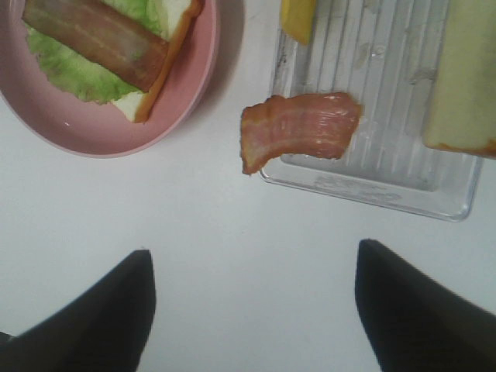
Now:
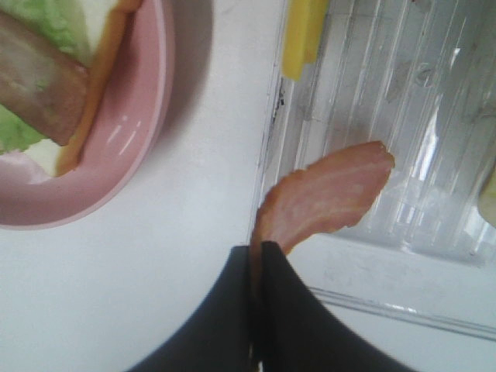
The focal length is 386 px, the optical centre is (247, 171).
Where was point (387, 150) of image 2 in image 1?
[357, 103]
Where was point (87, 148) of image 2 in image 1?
[155, 109]
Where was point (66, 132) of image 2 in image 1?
[149, 83]
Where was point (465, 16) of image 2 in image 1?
[399, 14]
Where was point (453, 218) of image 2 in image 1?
[407, 153]
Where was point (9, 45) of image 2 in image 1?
[120, 32]
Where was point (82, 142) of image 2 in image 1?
[153, 102]
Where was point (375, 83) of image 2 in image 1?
[347, 58]
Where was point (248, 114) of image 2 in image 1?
[264, 83]
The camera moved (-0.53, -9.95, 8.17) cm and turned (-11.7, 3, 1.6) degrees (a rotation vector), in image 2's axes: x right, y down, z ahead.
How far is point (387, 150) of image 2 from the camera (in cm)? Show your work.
Match in image 1: (357, 103)
Lens distortion: small
Without the rotation = (357, 103) rotated by (11.7, -3, -1.6) degrees = (338, 16)
Shift in y = 16 - 150 = -134 px
Pixels from centre = 16 - 171 = -155 px
Depth = (focal length * move down - pixels from centre * move ahead) / shift = (386 * (-9.95) - (-155) * 8.17) / (-134) = (-3840.7 - (-1266.35)) / (-134) = -2574.35 / (-134) = 19.2 cm
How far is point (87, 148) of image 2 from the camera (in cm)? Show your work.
Match in image 1: (155, 109)
Lens distortion: small
Without the rotation = (155, 109) rotated by (11.7, -3, -1.6) degrees = (124, 26)
Shift in y = 26 - 148 = -122 px
Pixels from centre = 26 - 171 = -145 px
Depth = (focal length * move down - pixels from centre * move ahead) / shift = (386 * (-9.95) - (-145) * 8.17) / (-122) = (-3840.7 - (-1184.65)) / (-122) = -2656.05 / (-122) = 21.8 cm
